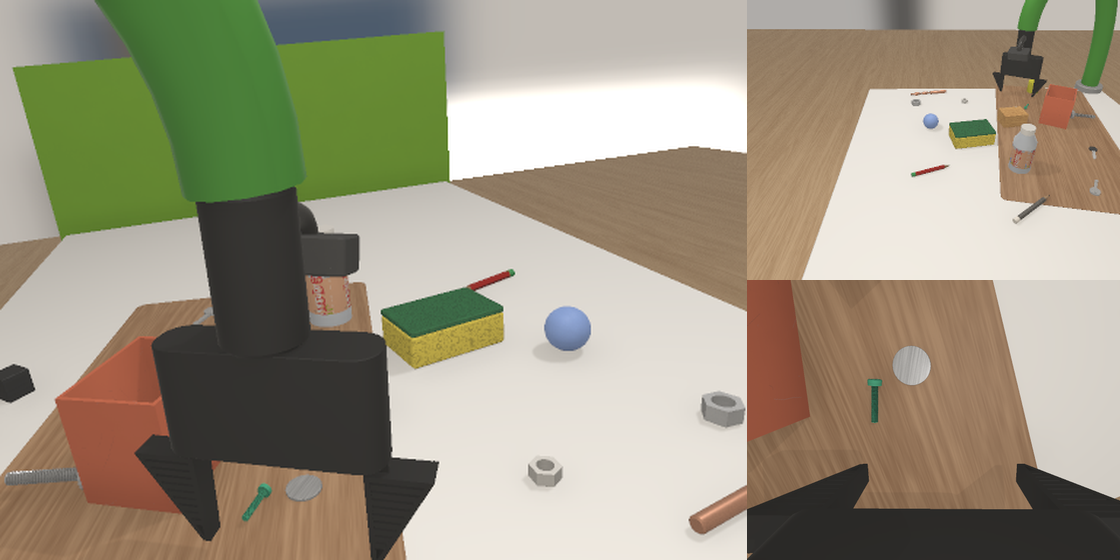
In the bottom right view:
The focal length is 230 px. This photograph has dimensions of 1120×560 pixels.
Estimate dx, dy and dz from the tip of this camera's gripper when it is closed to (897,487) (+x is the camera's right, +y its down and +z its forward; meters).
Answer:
(-0.034, 0.018, 0.027)

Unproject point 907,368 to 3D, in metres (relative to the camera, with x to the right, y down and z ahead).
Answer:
(-0.017, -0.034, 0.154)

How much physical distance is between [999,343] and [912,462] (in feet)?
0.34

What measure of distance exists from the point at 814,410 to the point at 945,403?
0.311 feet

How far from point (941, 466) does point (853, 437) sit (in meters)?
0.07

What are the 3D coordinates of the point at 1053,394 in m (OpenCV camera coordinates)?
(0.081, -0.017, 0.155)

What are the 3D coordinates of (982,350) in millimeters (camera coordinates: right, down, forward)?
(32, -46, 150)

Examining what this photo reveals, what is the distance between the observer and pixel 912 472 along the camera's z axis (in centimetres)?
17.4

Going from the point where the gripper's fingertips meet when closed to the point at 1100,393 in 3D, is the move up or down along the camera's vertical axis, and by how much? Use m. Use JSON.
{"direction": "up", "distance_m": 0.052}

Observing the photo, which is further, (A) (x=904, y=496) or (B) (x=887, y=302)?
(A) (x=904, y=496)

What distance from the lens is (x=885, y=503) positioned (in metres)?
0.18

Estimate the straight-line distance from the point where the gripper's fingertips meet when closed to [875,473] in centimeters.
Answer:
5.6

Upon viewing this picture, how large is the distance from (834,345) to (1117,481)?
22.3 cm

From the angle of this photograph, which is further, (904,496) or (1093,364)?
(904,496)

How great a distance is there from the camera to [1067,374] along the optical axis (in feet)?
0.50

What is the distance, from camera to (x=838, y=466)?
0.578 feet

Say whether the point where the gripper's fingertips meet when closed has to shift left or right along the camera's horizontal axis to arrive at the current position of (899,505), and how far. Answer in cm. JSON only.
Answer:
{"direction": "left", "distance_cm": 3.2}

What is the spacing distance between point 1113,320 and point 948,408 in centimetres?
11.6

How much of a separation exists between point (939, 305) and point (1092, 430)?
0.13 metres

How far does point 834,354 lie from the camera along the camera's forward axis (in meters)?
0.16

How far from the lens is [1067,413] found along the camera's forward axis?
15.8 cm

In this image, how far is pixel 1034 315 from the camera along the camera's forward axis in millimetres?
144

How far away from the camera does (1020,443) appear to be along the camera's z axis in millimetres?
164

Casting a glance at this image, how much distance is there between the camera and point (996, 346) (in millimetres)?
149
